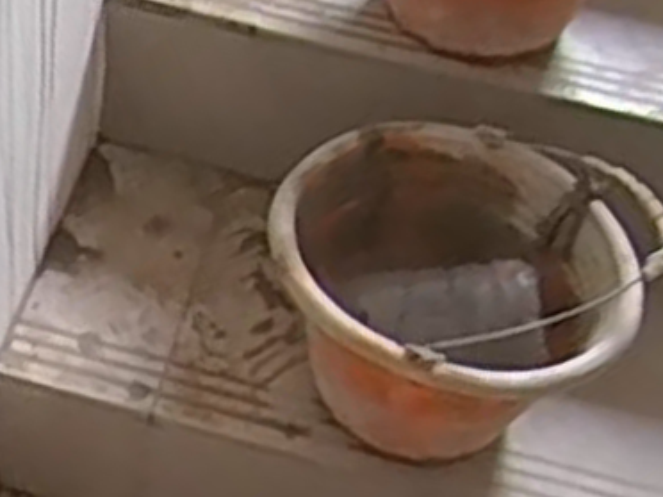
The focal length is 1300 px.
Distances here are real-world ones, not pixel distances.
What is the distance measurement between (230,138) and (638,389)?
1.442ft

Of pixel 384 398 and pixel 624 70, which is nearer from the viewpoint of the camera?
pixel 384 398

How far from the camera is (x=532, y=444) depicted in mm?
1028

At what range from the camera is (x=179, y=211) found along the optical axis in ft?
3.730

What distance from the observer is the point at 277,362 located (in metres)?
1.051

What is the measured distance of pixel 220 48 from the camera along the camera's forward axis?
107.0 cm

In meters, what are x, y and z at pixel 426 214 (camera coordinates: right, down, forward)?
(0.074, -0.027, 1.047)

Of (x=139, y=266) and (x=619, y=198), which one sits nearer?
(x=619, y=198)

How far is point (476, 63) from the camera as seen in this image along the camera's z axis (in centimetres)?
104.6

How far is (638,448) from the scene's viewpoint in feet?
3.370

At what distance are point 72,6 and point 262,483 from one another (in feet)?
1.310

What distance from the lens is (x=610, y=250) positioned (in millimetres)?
976

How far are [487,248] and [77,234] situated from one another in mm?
341

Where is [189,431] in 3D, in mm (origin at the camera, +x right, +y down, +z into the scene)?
(-109, 140, 1001)

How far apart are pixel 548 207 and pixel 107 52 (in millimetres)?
385

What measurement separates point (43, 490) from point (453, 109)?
469 millimetres

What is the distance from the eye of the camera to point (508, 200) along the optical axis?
101.2cm

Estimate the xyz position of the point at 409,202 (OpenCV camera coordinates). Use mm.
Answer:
(60, -37, 1047)

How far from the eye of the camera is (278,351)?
1056mm

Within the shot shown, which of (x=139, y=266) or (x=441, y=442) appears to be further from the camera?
(x=139, y=266)

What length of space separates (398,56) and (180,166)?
0.739 ft
